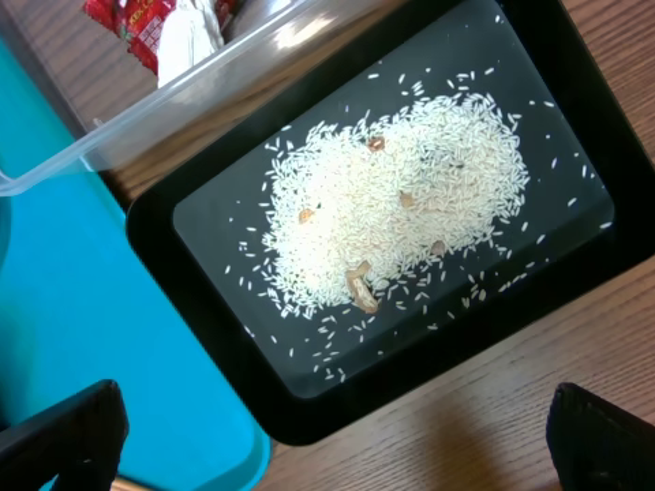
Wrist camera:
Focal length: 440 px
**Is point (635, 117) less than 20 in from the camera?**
Yes.

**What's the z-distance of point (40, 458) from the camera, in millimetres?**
Maybe 70 mm.

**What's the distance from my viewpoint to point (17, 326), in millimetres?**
Around 332 mm.

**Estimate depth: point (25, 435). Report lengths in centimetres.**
Roughly 6.9 cm from the viewpoint.

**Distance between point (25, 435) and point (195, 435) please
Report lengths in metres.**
approx 0.293 m

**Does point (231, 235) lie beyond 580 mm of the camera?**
No.

